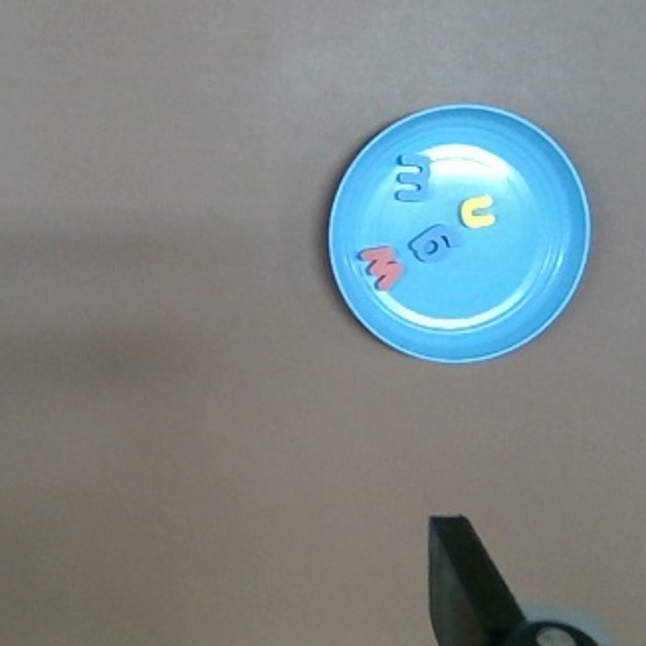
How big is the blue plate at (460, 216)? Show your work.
Actual size ~ 19.8 cm
Edge pixels: (329, 233), (589, 233)
Size in pixels = 589 - 329 = 260 px
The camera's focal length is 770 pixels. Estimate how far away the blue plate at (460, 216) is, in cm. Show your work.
Distance from the camera = focal length * actual size / size in pixels = 770 * 19.8 / 260 = 58.6 cm
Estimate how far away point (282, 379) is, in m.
0.625
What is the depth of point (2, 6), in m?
0.587
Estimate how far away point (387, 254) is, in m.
0.602
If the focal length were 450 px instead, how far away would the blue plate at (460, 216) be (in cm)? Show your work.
Distance from the camera = focal length * actual size / size in pixels = 450 * 19.8 / 260 = 34.3 cm
